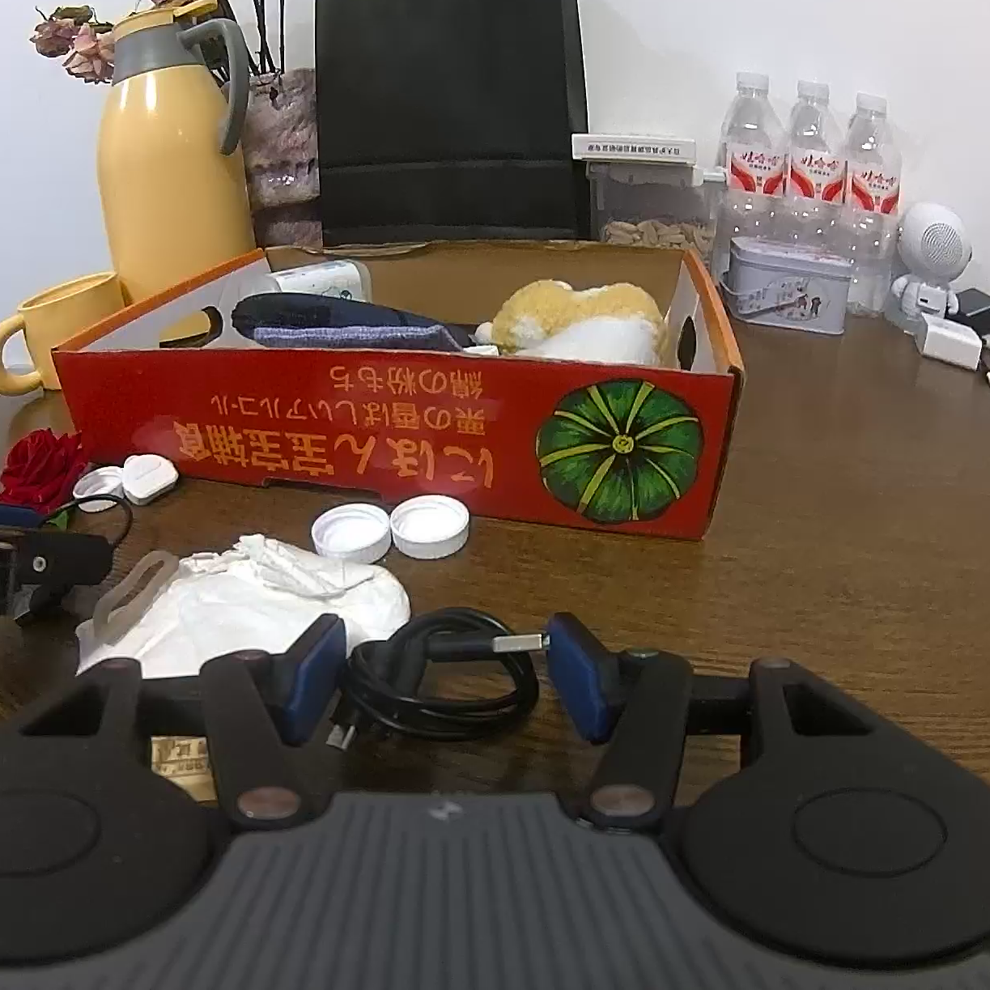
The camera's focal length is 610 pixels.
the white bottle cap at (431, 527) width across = 0.029 m.
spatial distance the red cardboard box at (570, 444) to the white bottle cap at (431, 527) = 0.061 m.
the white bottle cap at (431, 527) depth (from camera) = 0.229 m.
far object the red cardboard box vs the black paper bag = The black paper bag.
